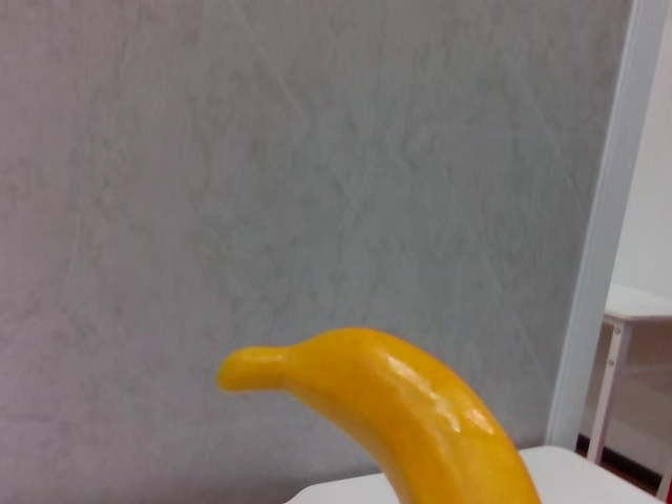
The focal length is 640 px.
pixel of the grey wall ... (316, 158)
distance between the surface at (520, 372) and the surface at (139, 419) ... 46.8 centimetres.
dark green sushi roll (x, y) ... Not in the image.
